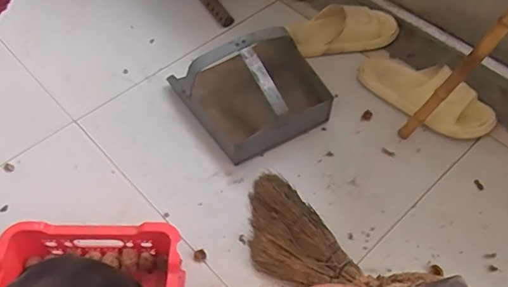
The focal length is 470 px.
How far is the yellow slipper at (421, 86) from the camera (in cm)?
98.6
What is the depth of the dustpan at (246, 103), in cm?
96.1
